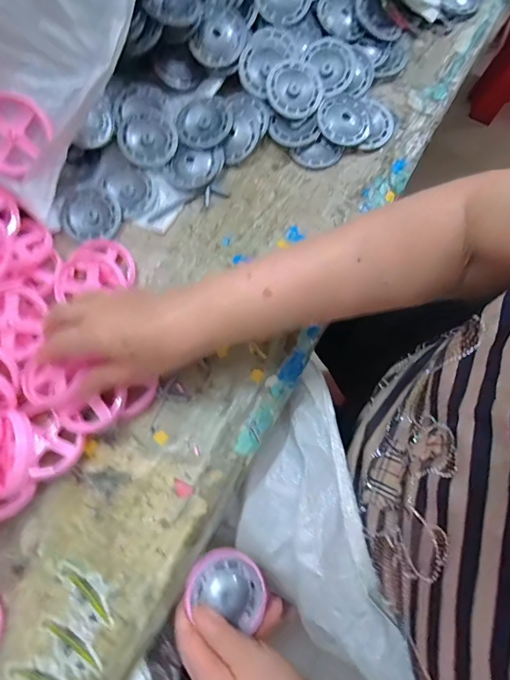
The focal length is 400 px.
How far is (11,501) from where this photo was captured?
33.4cm

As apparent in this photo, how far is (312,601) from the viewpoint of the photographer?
348 millimetres

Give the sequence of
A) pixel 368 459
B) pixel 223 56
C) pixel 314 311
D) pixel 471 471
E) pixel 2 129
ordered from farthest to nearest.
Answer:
pixel 223 56 → pixel 2 129 → pixel 368 459 → pixel 314 311 → pixel 471 471

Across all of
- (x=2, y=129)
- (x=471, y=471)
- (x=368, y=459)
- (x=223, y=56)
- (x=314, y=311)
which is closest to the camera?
(x=471, y=471)

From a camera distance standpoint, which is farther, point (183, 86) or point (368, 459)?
point (183, 86)

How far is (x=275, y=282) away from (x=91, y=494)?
243mm

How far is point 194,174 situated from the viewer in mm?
407

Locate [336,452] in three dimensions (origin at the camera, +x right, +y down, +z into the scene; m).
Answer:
(0.072, 0.099, 0.358)

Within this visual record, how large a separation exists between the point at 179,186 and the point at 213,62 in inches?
5.31

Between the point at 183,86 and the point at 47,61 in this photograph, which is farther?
the point at 183,86

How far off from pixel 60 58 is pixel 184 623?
48.2cm

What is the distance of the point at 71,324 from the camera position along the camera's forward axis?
0.310 m

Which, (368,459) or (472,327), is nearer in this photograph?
(472,327)

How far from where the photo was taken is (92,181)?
40.3 cm

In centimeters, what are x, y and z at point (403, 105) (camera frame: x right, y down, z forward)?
(15.7, -24.7, 42.7)

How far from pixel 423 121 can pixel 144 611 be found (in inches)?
20.92

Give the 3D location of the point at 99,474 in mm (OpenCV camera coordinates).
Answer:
(-136, 117, 352)

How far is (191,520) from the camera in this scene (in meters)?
0.344

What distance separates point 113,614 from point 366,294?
1.061ft

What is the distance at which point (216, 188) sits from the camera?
1.342 ft

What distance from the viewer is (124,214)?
1.325 ft

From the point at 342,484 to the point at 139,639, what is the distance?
0.671 feet

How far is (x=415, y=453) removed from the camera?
257mm
